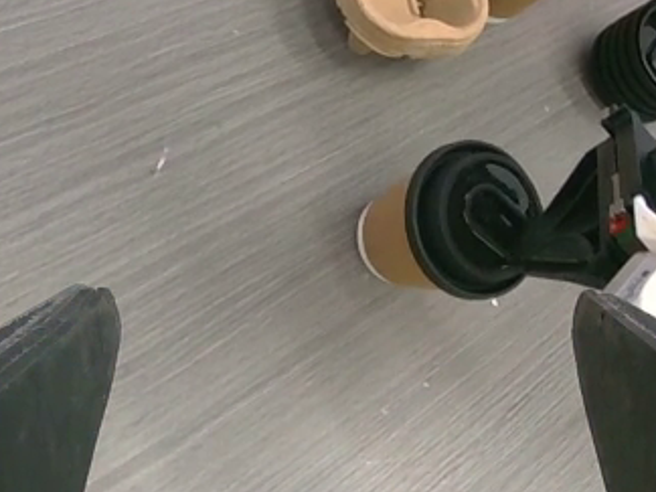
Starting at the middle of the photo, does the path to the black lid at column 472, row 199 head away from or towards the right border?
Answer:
towards
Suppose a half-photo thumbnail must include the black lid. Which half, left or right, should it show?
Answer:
right
